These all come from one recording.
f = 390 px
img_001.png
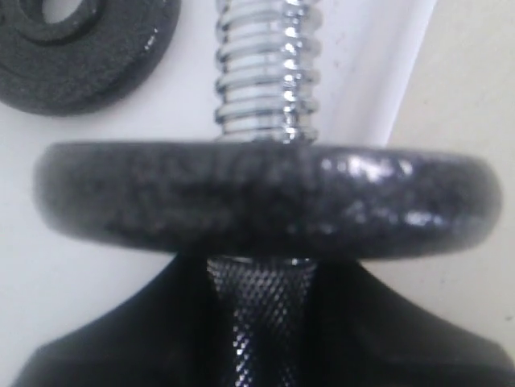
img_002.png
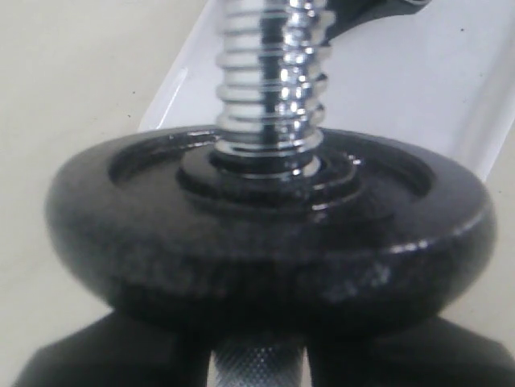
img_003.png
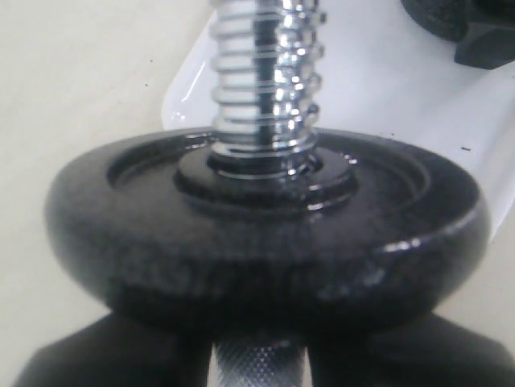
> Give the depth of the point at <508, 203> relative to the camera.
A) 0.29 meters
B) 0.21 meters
B) 0.21 meters
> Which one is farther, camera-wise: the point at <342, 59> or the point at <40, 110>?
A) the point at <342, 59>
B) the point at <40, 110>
B) the point at <40, 110>
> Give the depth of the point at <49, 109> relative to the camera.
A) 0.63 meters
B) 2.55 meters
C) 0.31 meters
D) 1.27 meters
C) 0.31 meters
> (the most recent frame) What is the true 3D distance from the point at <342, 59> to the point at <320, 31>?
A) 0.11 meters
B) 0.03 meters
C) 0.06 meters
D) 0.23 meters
B) 0.03 meters
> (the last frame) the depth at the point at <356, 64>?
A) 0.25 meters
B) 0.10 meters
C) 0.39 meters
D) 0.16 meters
A) 0.25 meters
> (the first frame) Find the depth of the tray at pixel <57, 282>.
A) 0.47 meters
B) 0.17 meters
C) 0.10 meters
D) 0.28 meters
B) 0.17 meters
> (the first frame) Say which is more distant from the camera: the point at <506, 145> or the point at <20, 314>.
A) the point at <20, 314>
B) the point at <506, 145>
A) the point at <20, 314>
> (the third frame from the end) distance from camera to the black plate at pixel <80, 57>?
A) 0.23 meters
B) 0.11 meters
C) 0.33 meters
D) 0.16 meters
D) 0.16 meters
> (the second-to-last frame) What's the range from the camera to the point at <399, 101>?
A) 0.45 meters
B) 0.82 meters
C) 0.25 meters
C) 0.25 meters
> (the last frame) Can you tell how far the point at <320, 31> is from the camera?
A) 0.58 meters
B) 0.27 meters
B) 0.27 meters
